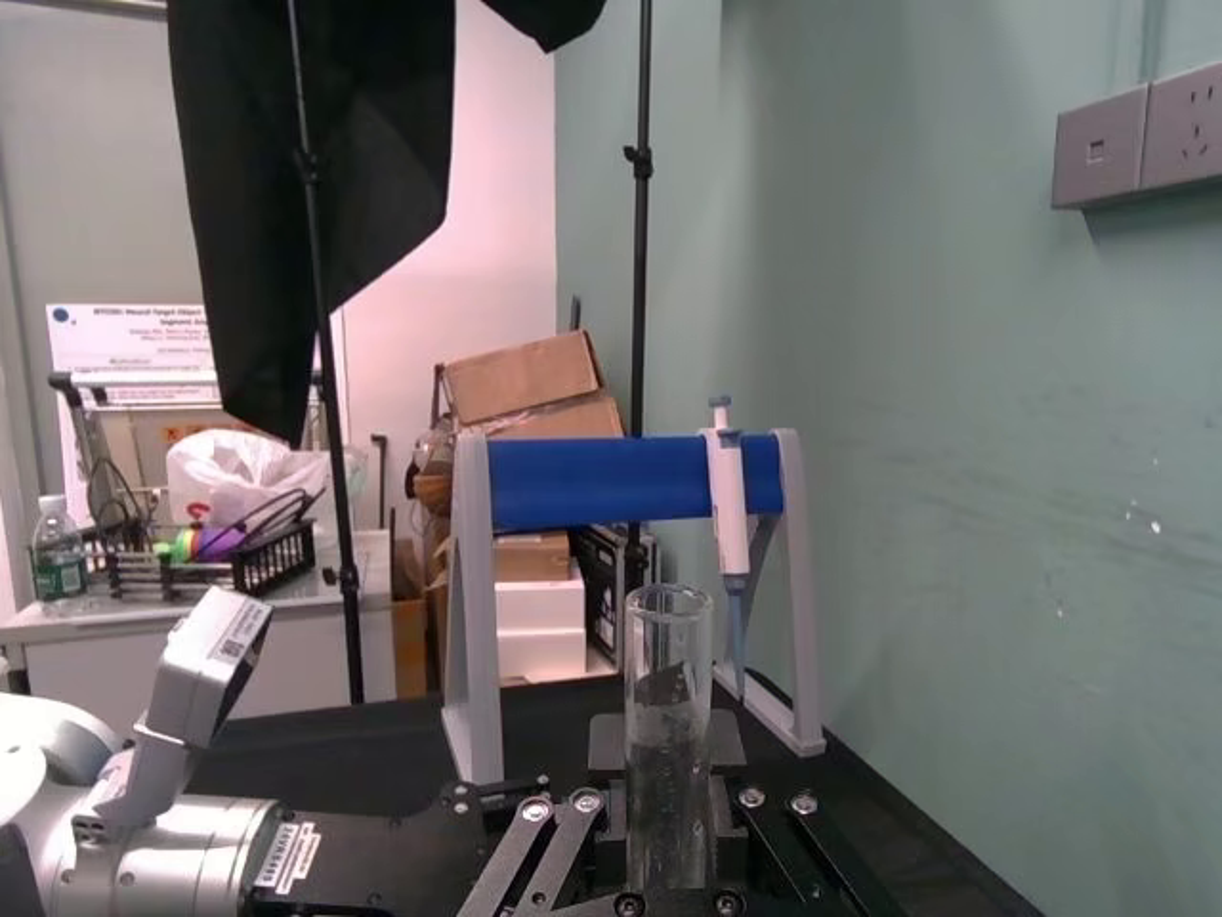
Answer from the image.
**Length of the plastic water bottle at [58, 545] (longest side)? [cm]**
In the real world, the longest dimension of the plastic water bottle at [58, 545] is about 18.4 centimetres.

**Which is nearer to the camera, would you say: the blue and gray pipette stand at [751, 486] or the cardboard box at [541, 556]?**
Out of the blue and gray pipette stand at [751, 486] and the cardboard box at [541, 556], closest to the camera is the blue and gray pipette stand.

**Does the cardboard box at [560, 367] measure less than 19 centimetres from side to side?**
Yes.

